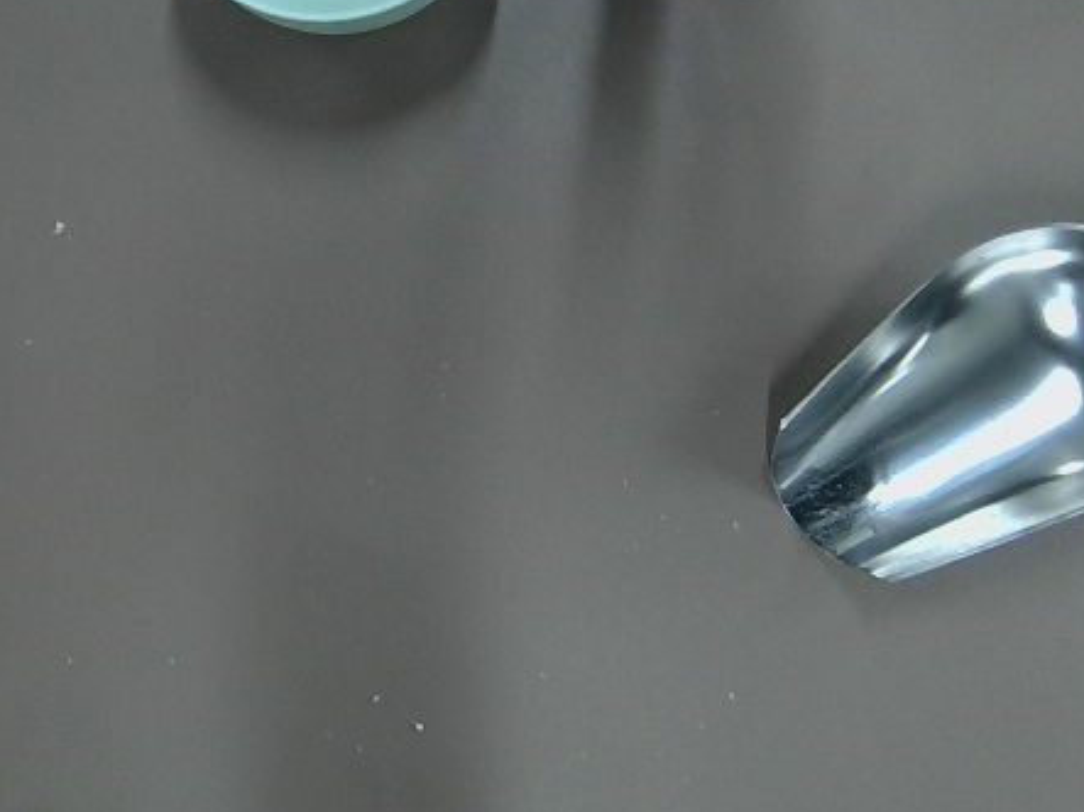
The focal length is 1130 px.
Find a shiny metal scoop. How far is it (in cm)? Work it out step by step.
Location: (1019, 394)
Opposite edges: (944, 272), (1042, 525)
Apparent size = √((1042 − 944)² + (525 − 272)²) = 271 px
Real size ≈ 9.5 cm
Distance from the camera = focal length × real size / apparent size = 1130 × 9.5 / 271 = 39.6 cm
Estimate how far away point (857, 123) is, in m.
0.442
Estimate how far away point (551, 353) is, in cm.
44.5
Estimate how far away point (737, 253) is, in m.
0.442
